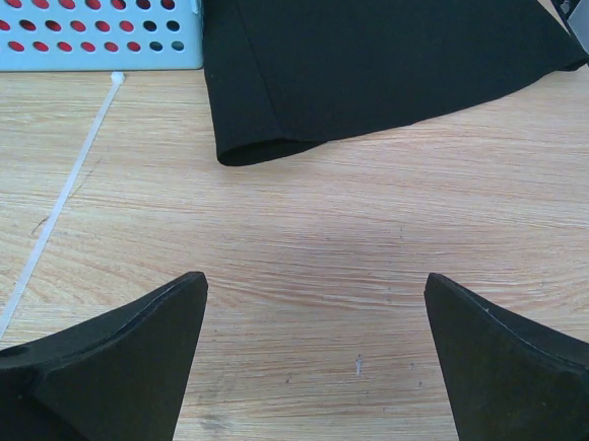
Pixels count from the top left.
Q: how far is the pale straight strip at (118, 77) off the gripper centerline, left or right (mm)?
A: left: 138
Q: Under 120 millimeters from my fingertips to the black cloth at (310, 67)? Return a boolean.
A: false
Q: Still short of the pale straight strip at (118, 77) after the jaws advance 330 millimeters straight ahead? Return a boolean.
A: false
